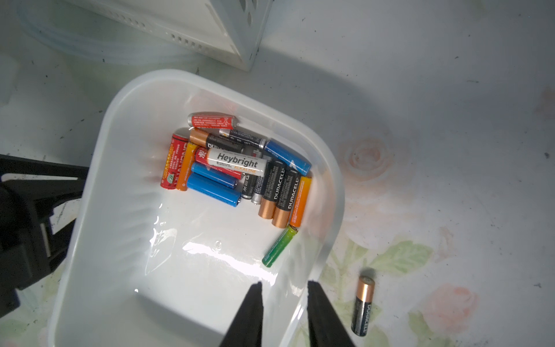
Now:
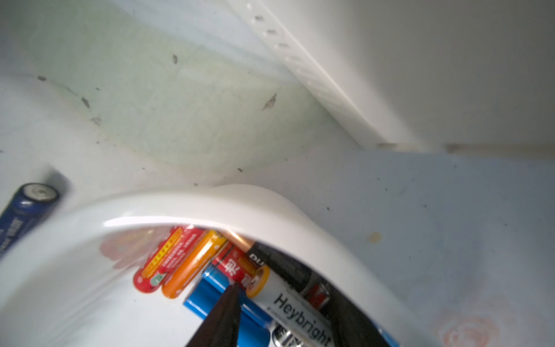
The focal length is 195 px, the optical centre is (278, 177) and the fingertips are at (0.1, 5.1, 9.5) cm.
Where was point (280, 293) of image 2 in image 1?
[219, 153]
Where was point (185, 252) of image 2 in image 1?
[178, 157]
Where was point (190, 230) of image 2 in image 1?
[176, 142]
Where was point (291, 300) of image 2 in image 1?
[227, 154]
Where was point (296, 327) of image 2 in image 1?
[235, 165]
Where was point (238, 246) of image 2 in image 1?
[201, 144]
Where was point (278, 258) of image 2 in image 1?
[221, 140]
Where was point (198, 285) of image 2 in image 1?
[192, 175]
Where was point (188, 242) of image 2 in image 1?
[177, 150]
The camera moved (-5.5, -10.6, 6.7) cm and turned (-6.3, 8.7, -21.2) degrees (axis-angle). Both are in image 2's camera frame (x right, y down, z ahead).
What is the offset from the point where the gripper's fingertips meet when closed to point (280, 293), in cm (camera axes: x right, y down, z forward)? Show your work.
In image 1: (219, 153)
Lens distortion: small
With the camera's turn undone = (219, 153) rotated by (6.3, -8.7, 21.2) degrees = (202, 102)
Shift in y = 102 - 293 = -191 px
Pixels from centre = 102 - 177 = -75 px
Depth = (focal length · move down - pixels from centre · move ahead) / shift = (195 · (-10.6) - (-75) · 6.7) / (-191) = (-2067 - (-502.5)) / (-191) = -1564.5 / (-191) = 8.2 cm
Right of the camera ≈ 0.1 cm
Down from the camera ≈ 4.5 cm
From the fingertips = (right, down, depth) - fingertips = (0.1, 4.5, 8.2) - (0.1, 5.1, 9.5) = (0.0, -0.6, -1.3) cm
Between the fingers? maybe
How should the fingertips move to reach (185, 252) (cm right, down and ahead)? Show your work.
In image 1: (178, 157)
Lens distortion: small
With the camera's turn undone = (178, 157) rotated by (6.3, -8.7, 21.2) degrees = (155, 87)
Shift in y = 87 - 252 = -165 px
Pixels from centre = 87 - 177 = -90 px
Depth = (focal length · move down - pixels from centre · move ahead) / shift = (195 · (-10.6) - (-90) · 6.7) / (-165) = (-2067 - (-603)) / (-165) = -1464 / (-165) = 8.9 cm
Right of the camera ≈ -4.3 cm
Down from the camera ≈ 3.2 cm
From the fingertips = (right, down, depth) - fingertips = (-4.3, 3.2, 8.9) - (0.1, 5.1, 9.5) = (-4.4, -1.9, -0.6) cm
Between the fingers? no
